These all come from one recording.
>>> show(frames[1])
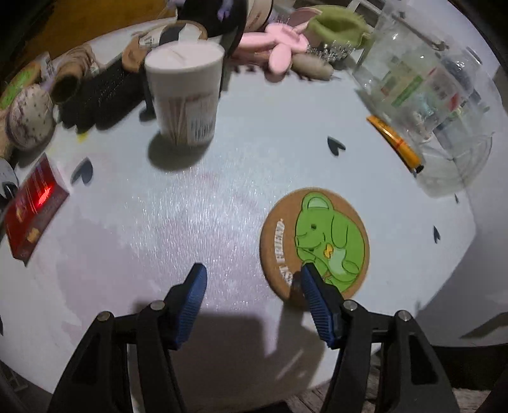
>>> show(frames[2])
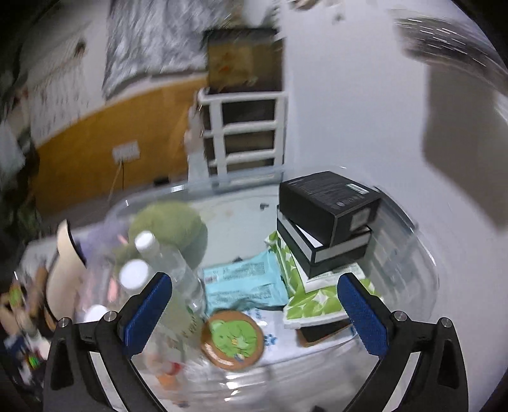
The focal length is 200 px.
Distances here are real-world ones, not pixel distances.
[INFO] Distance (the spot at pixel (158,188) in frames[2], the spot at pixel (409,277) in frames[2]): 1.11 meters
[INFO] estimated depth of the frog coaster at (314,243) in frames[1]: 0.14 meters
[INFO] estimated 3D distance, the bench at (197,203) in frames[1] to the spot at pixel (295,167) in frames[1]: 0.09 meters
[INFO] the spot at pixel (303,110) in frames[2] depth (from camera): 0.40 meters
